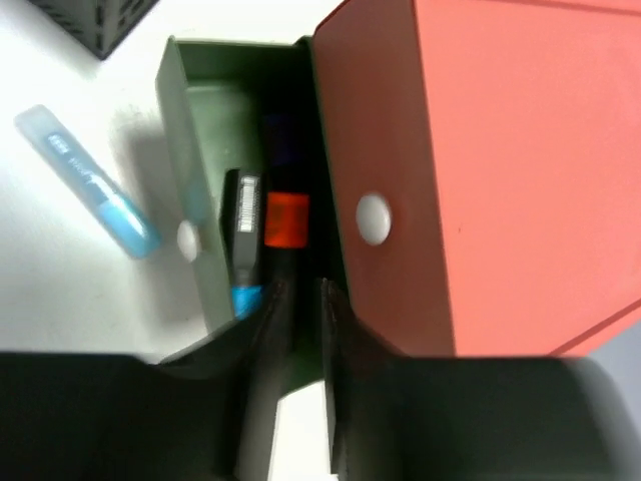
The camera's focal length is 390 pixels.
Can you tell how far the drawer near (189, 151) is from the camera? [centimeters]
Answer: 18.6 cm or so.
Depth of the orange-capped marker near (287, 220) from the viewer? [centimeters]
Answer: That's 24.2 cm.
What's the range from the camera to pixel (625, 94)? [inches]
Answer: Its depth is about 8.1 in.
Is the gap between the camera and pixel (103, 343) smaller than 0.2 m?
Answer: no
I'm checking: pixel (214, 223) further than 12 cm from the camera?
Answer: yes
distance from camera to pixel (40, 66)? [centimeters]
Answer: 26.0 cm, roughly.
